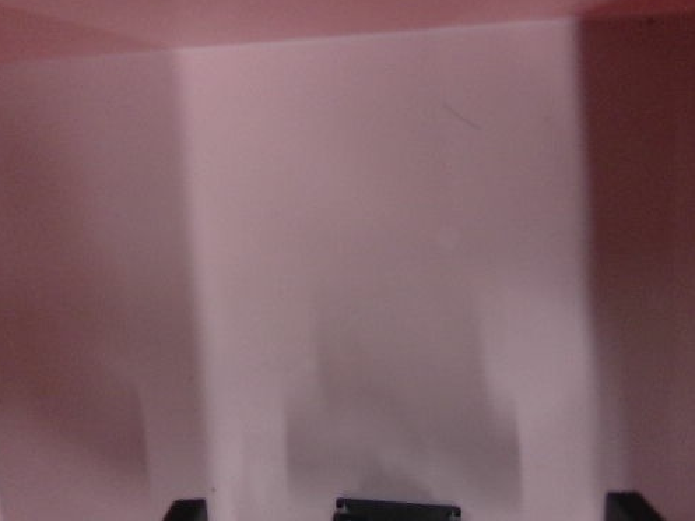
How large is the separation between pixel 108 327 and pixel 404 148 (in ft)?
0.285

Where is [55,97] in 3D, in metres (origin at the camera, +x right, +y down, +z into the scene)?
(-0.072, -0.040, 0.162)

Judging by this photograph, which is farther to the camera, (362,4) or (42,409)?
(42,409)

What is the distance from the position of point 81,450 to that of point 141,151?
0.258ft

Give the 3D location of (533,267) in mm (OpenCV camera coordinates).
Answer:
(46, 2, 159)

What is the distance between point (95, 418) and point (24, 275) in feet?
0.133

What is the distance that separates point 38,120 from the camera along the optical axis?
16.2 centimetres

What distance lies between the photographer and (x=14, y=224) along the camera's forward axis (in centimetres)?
16.4

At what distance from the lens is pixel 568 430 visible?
0.529 feet

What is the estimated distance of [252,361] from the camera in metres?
0.164

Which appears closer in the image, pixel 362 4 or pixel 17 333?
pixel 362 4

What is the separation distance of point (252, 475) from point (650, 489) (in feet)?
0.332

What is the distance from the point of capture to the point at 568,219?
0.158 metres

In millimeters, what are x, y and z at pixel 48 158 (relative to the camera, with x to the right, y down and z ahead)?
(-74, -25, 163)

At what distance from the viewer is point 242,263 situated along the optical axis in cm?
16.2

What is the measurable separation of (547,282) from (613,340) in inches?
0.86

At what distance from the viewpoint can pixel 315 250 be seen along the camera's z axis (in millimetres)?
161

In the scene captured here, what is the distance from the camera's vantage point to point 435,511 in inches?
6.25

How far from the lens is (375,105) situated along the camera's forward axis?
158 mm

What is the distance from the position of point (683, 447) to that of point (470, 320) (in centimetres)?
6.2
